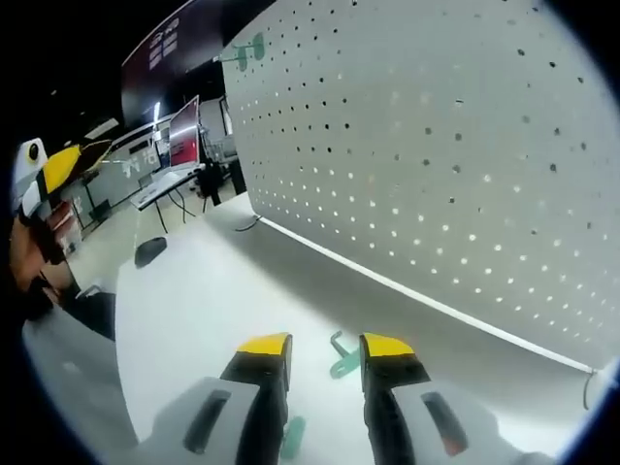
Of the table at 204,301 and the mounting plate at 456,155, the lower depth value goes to the mounting plate.
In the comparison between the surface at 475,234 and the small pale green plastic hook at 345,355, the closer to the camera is the surface at 475,234.
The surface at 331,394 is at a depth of 13.6 cm.
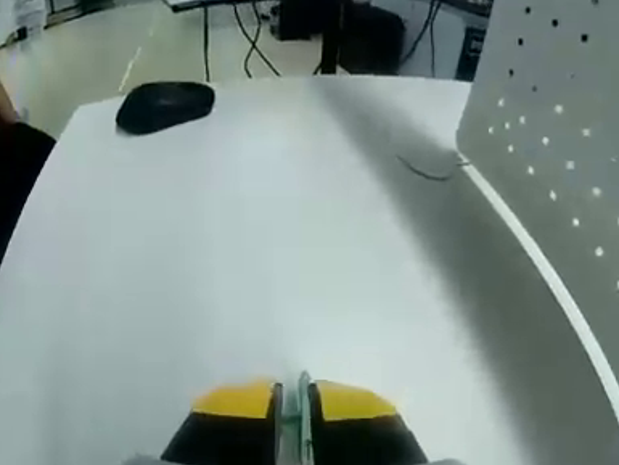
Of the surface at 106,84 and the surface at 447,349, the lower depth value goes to the surface at 447,349.
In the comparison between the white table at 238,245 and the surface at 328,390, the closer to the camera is the surface at 328,390.
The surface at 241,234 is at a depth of 20.8 cm.
